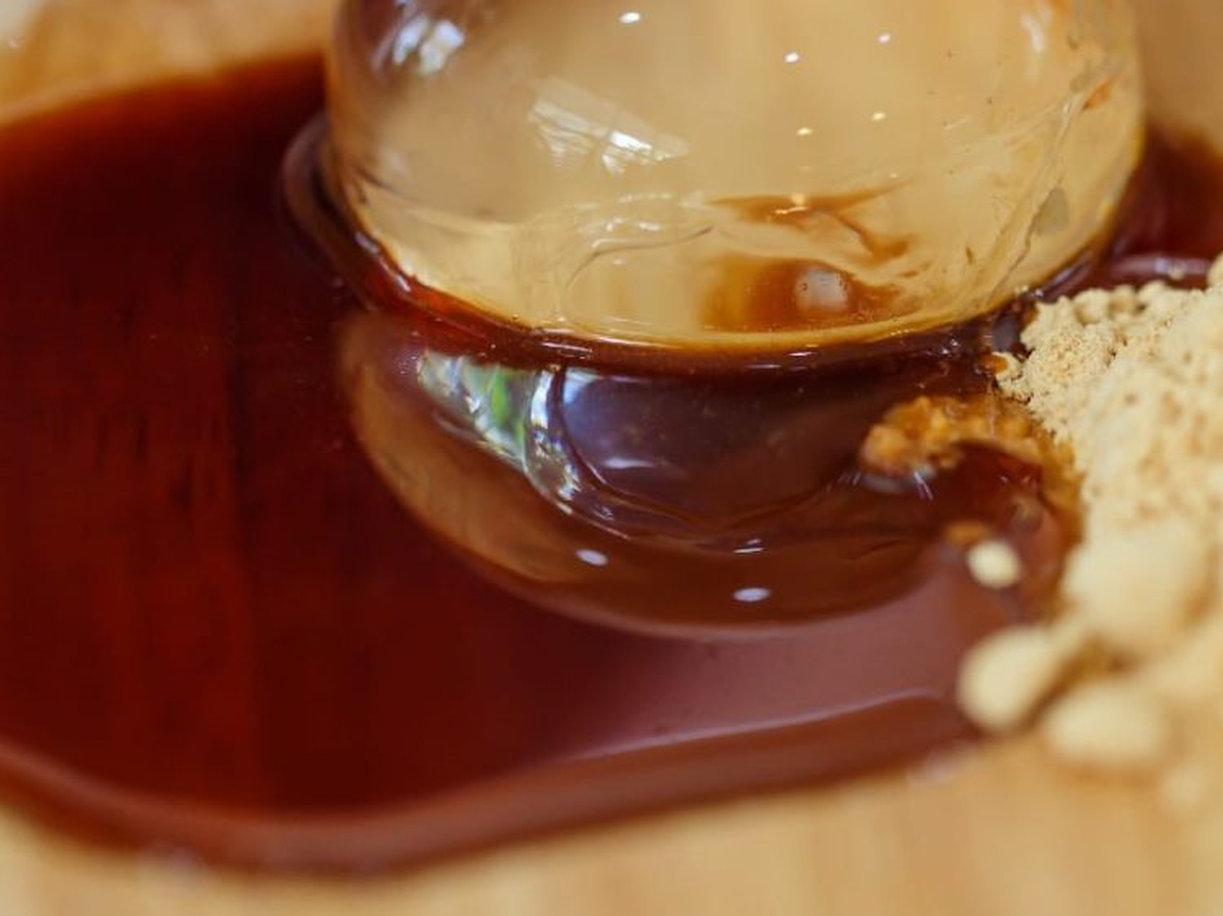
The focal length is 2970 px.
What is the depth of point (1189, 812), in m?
0.174
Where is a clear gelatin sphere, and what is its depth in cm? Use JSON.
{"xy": [734, 69], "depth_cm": 21.3}
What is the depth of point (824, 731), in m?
0.182
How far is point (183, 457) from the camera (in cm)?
20.4
